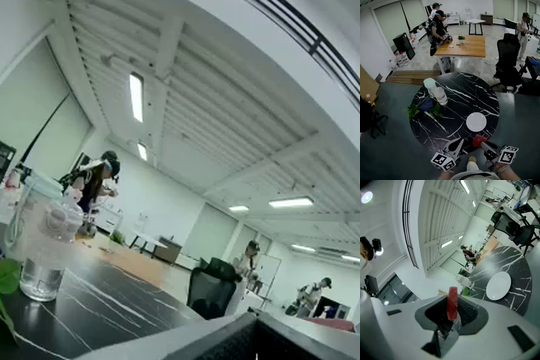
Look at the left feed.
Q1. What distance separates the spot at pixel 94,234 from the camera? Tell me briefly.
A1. Estimated at 2.06 metres.

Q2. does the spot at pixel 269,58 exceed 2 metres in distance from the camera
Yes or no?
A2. No

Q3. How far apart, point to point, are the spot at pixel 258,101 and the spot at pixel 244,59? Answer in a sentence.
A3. My estimate is 0.73 metres.

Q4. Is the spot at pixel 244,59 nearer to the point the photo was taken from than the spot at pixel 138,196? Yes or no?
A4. Yes

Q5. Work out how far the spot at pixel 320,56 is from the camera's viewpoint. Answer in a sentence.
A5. I'd say 1.67 metres.

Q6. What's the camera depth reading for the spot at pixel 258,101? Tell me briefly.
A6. 2.12 metres from the camera.

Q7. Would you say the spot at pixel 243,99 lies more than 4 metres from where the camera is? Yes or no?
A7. No

